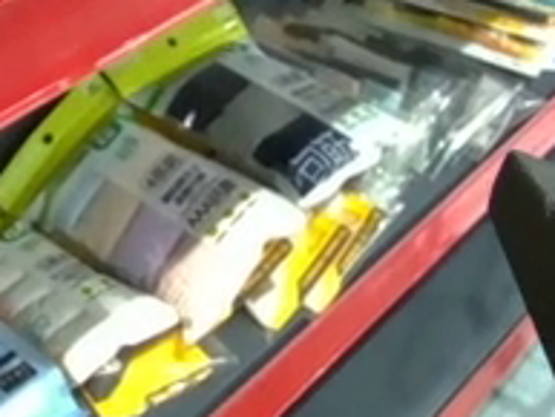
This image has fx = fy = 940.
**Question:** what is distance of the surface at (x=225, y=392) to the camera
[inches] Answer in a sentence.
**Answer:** In this image, the depth of the surface at (x=225, y=392) is roughly 27.4 inches.

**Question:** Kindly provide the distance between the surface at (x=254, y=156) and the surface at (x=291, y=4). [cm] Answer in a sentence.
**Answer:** A straight line from the surface at (x=254, y=156) to the surface at (x=291, y=4) would be 33.0 centimetres long.

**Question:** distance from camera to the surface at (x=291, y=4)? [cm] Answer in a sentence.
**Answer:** The distance from the camera to the surface at (x=291, y=4) is 103.9 centimetres.

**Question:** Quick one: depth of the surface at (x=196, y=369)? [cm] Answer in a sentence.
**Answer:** Along the camera's viewing axis, the surface at (x=196, y=369) is 69.9 centimetres out.

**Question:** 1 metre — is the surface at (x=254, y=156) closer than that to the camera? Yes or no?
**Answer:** Yes

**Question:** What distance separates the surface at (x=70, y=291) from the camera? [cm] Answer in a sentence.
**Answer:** In this image, the depth of the surface at (x=70, y=291) is roughly 69.3 centimetres.

